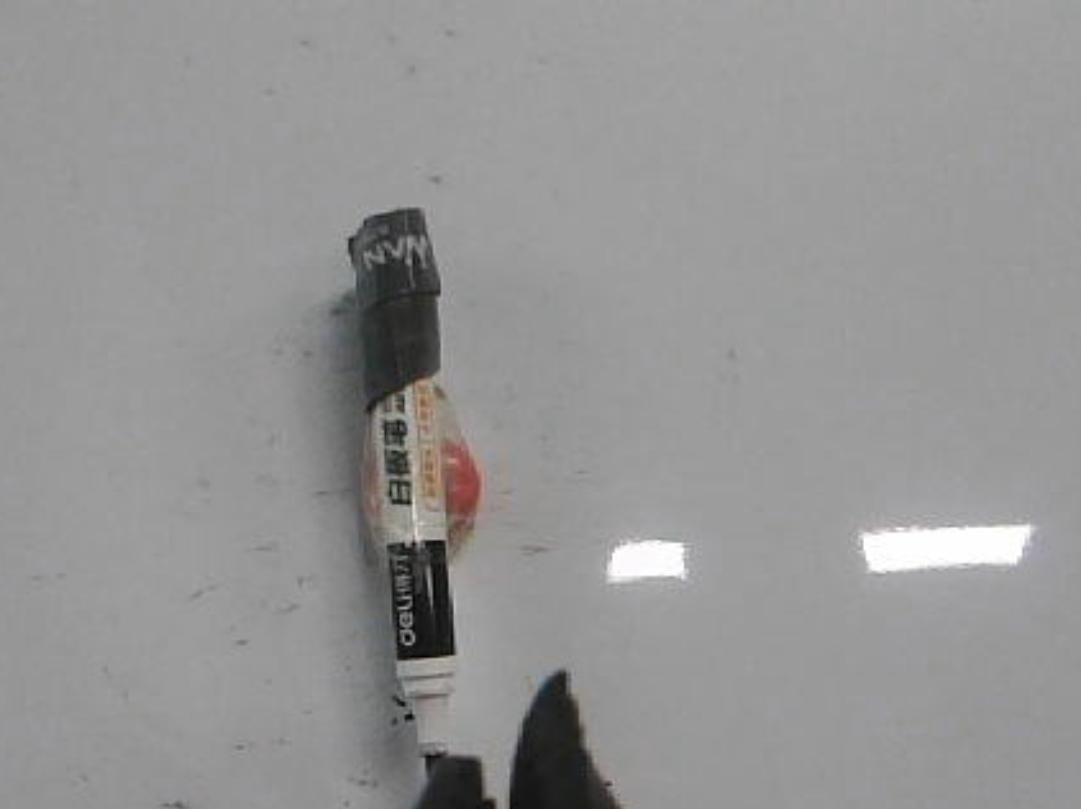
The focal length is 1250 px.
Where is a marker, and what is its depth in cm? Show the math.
Location: (423, 480)
Opposite edges: (367, 218), (455, 660)
Apparent size = √((455 - 367)² + (660 - 218)²) = 451 px
True size ≈ 10.7 cm
Distance = focal length · true size / apparent size = 1250 · 10.7 / 451 = 29.7 cm
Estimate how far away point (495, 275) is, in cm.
34.6
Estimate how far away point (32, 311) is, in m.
0.350
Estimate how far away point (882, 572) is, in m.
0.332
